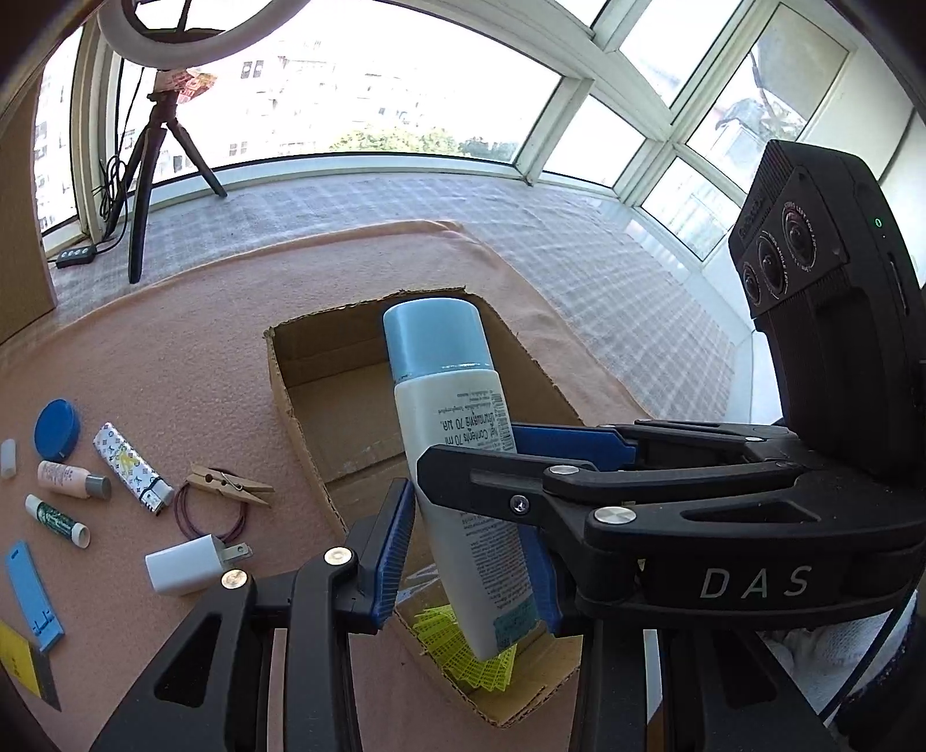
Q: Viewing this photo on a small screen that starts at the top and scrolls down, which of the blue lid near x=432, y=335 or the white charger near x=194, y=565 comes into view first?
A: The blue lid.
Q: Which horizontal direction in the camera image points from the white charger toward the blue lid: left or right?
A: Right.
Q: To move the white charger toward the frame edge it is already nearest, should the wrist yaw right or left?
A: Right.
